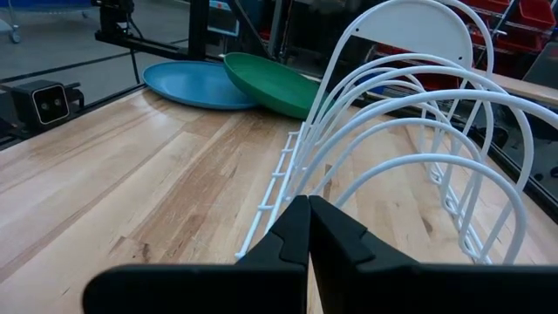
Operator: Who's farther from the camera here, the spot at pixel 392,208 or the spot at pixel 145,115?
Robot: The spot at pixel 145,115.
Operator: distance camera the spot at pixel 500,206
Robot: Approx. 439 millimeters.
Operator: Seen from the camera, which is farther off, the spot at pixel 377,178 or the spot at pixel 240,233?
Robot: The spot at pixel 377,178.
